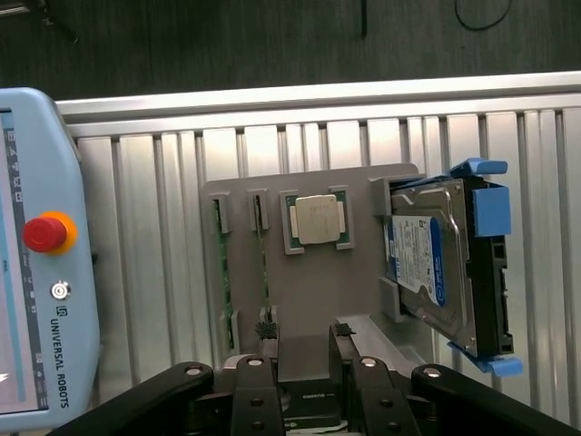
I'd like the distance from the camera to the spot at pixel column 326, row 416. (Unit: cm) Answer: approx. 27.1 cm
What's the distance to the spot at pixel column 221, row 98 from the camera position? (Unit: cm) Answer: approx. 34.2 cm
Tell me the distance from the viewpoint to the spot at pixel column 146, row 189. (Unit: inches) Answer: approx. 13.5 in
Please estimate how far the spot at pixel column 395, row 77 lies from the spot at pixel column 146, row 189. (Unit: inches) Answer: approx. 43.2 in
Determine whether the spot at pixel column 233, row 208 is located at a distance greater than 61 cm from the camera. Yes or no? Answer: no
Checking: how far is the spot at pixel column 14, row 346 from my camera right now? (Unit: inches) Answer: approx. 12.2 in
